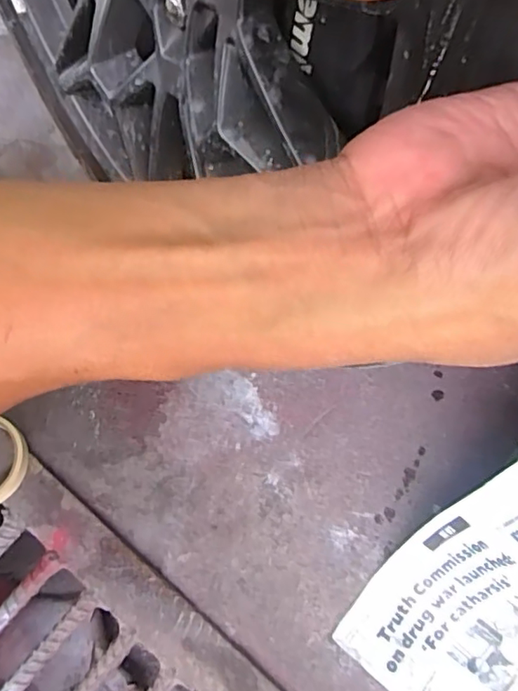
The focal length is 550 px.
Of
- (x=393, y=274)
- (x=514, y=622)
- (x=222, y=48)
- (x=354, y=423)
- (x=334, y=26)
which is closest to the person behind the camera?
(x=393, y=274)

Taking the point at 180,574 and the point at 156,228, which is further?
the point at 180,574

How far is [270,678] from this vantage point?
1.500 ft

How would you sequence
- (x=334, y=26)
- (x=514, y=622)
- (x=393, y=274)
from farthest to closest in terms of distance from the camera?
(x=514, y=622) > (x=334, y=26) > (x=393, y=274)

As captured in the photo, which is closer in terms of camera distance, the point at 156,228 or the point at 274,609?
the point at 156,228

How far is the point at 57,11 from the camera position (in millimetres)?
557

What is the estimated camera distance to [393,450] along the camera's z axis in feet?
1.848

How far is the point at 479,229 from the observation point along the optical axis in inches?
5.47

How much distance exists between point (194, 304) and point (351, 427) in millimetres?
436

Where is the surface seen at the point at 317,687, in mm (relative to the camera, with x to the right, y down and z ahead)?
(50, 294, 461)

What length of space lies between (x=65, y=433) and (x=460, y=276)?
474 mm

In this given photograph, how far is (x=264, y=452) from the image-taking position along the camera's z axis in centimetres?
54.5

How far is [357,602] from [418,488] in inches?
4.92

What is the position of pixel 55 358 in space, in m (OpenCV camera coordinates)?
(-0.063, 0.004, 0.166)

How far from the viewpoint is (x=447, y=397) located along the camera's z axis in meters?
0.592

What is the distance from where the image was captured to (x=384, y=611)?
0.494m

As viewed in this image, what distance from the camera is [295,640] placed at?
47.5 cm

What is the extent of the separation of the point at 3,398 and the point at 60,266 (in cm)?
5.5

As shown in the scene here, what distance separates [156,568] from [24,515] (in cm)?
13.3

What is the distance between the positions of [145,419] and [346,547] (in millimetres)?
230

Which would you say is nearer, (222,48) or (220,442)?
(222,48)

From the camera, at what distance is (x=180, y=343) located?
166mm

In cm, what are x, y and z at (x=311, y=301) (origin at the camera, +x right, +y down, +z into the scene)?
(1.4, -1.1, 15.1)
